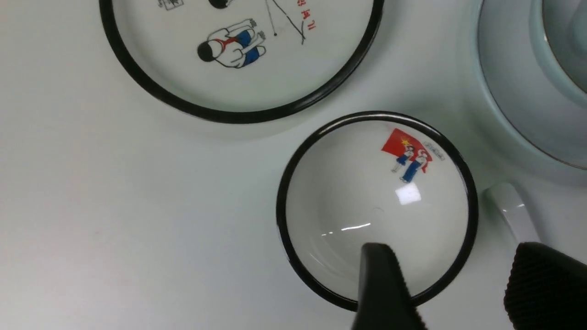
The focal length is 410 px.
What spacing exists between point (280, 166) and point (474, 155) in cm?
13.7

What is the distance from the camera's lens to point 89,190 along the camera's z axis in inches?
11.20

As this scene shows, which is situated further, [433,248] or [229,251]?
[229,251]

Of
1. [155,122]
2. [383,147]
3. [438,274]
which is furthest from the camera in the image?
[155,122]

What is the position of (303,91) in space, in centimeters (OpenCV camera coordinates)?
(0.6, -5.4, 28.6)

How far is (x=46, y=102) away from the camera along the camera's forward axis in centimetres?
29.1

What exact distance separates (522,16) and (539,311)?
249 mm

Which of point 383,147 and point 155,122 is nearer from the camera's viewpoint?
point 383,147

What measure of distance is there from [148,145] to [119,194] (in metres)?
0.038

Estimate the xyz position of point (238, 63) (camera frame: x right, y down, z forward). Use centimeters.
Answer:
(-3.9, -7.5, 29.0)

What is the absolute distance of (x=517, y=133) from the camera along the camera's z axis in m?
0.274

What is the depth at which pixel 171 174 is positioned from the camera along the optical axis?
28.7 cm

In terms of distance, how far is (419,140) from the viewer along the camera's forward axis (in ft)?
0.817

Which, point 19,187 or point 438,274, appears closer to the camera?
point 438,274

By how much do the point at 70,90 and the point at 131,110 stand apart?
45 mm

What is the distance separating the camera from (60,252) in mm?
280

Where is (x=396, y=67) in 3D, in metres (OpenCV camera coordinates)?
(0.073, -0.074, 0.299)

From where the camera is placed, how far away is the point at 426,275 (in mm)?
238

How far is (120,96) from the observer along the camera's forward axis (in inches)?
11.51

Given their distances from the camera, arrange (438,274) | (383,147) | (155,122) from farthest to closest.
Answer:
(155,122)
(383,147)
(438,274)

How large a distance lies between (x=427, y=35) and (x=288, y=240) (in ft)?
0.605

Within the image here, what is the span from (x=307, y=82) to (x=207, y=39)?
77 millimetres

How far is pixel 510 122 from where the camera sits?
276 mm
